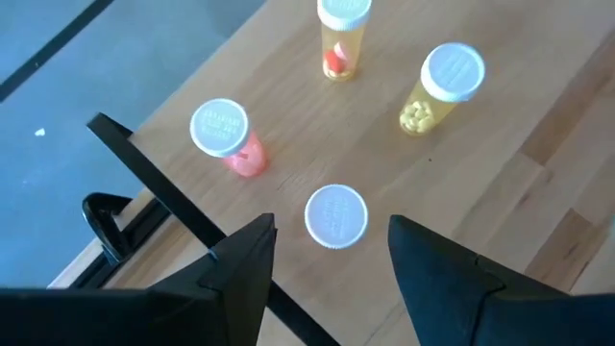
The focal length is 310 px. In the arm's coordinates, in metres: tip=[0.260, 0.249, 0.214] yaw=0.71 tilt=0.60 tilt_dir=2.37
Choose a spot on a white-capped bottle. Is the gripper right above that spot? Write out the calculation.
White-capped bottle: at (336, 216)
Going straight down, the gripper lands at: (337, 233)
Error right in the image: about -0.001 m
Error up in the image: about 0.007 m
Image right, in the arm's axes = (cos(yaw), sin(yaw)) = (cos(0.71), sin(0.71)) = (0.758, 0.652)
Image up, in the arm's axes = (-sin(yaw), cos(yaw)) = (-0.652, 0.758)
Move = error right * image right + error up * image up = -0.001 * (0.758, 0.652) + 0.007 * (-0.652, 0.758) = (-0.005, 0.005) m
New position = tip + move = (0.260, 0.249) + (-0.005, 0.005) = (0.255, 0.254) m
Distance to move = sqrt((-0.005)^2 + 0.005^2) = 0.007 m
Lined up (within 0.02 m)? 0.007 < 0.02, so yes
